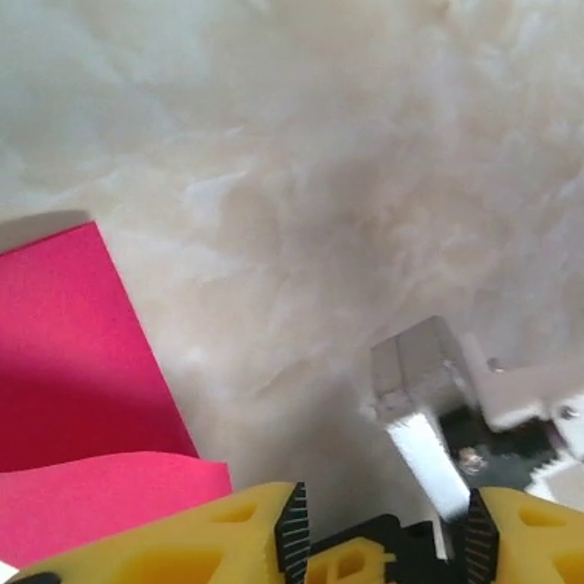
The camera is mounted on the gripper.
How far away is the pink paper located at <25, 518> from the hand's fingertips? 0.105m
